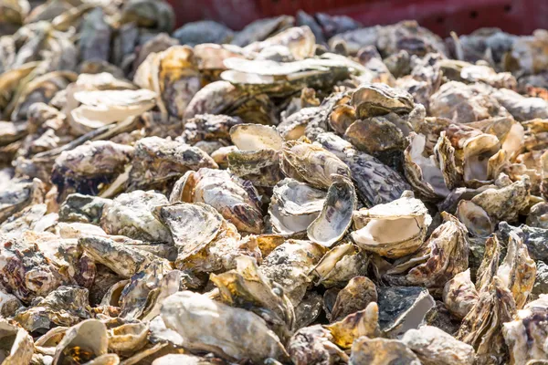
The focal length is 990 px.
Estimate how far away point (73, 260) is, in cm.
84.4
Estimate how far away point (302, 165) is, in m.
0.867
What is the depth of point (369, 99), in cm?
90.7
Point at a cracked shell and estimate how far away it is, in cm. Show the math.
Location: (222, 196)
Edges: (181, 178), (261, 214)
Size in the image = √((261 − 181)² + (214 − 178)²) = 88 px
Real size ≈ 7.8 cm
Depth = focal length × real size ÷ size in the image = 990 × 7.8 ÷ 88 = 87.8 cm
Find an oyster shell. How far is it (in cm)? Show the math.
Location: (220, 328)
Edges: (163, 306), (288, 356)
Size in the image = √((288 − 163)² + (356 − 306)²) = 135 px
Real size ≈ 9.6 cm
Depth = focal length × real size ÷ size in the image = 990 × 9.6 ÷ 135 = 70.4 cm
